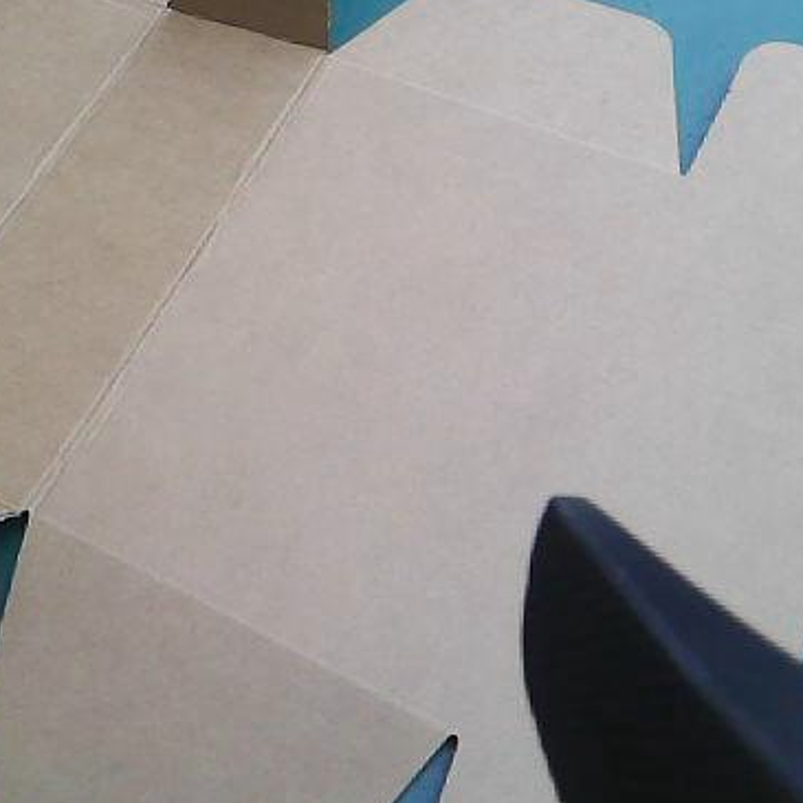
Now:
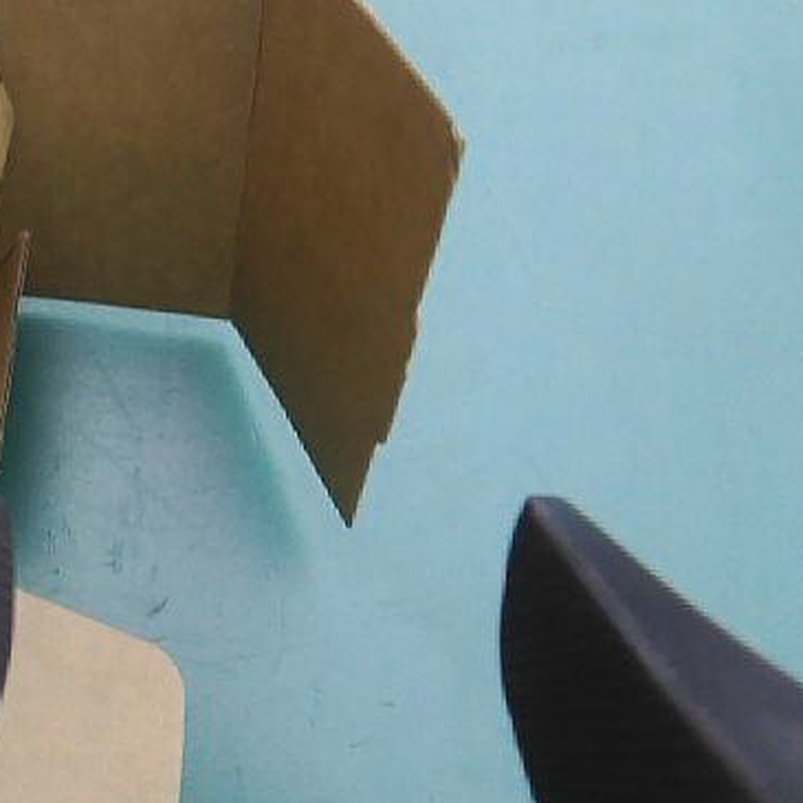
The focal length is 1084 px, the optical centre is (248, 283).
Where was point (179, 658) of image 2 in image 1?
hidden
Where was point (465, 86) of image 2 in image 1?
out of view
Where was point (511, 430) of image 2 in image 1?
out of view
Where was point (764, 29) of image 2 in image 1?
out of view
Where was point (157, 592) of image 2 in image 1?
hidden
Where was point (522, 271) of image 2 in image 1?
out of view
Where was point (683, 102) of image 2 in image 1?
out of view
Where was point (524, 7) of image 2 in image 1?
out of view
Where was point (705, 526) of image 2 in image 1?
out of view
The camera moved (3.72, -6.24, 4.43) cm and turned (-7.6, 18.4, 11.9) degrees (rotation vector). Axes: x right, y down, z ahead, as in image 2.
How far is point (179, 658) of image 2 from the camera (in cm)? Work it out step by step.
Same point in image 1: hidden, so can't triangulate
Depth: about 38.8 cm
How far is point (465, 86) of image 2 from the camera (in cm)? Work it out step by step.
Same point in image 1: out of view, so can't triangulate
Depth: about 50.8 cm
